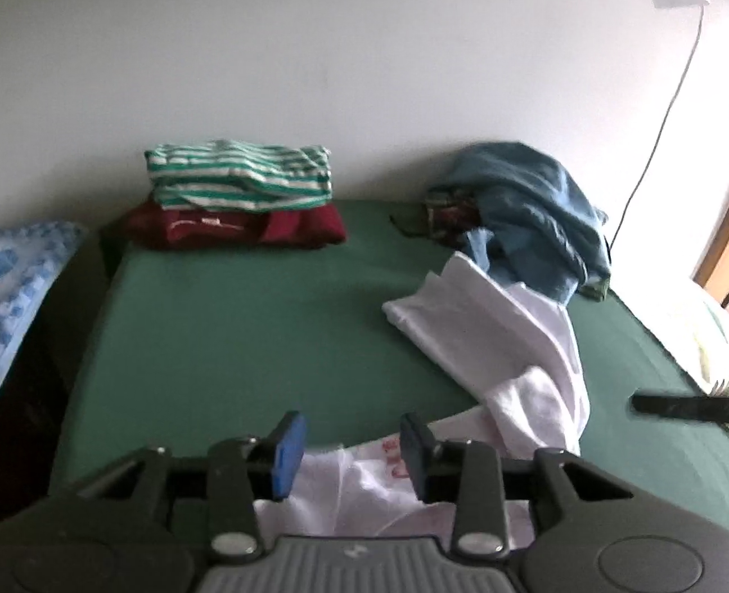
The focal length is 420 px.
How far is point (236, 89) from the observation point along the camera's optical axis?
1.920 feet

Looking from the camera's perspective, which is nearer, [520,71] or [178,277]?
[178,277]

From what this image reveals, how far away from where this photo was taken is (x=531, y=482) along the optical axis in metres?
0.088

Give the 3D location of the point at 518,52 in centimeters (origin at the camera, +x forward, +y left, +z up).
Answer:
(64.6, -28.5, 45.8)

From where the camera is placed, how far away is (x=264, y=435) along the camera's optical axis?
32.6cm

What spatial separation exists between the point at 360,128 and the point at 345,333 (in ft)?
1.320

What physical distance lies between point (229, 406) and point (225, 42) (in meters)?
0.534

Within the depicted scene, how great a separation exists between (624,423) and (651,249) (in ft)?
2.990

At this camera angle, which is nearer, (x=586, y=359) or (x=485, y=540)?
(x=485, y=540)

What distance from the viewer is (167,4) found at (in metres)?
0.468

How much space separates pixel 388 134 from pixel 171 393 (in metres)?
0.560

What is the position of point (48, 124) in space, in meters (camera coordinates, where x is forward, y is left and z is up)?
(0.502, 0.518, 0.296)

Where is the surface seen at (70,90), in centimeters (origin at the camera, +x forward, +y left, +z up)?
(48.8, 46.7, 33.9)

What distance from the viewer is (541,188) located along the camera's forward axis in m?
0.642

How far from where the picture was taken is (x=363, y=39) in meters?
0.586

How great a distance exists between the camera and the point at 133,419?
30.6 centimetres

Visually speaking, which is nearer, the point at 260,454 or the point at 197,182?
the point at 260,454

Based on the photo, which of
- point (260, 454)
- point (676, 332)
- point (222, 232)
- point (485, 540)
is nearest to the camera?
point (485, 540)

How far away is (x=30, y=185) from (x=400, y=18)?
69.3 centimetres

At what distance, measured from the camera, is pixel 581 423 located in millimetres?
379

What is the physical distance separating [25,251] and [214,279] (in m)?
0.334

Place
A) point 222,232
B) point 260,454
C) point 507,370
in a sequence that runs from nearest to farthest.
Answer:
point 260,454 < point 507,370 < point 222,232

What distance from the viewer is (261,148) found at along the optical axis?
1.841 feet
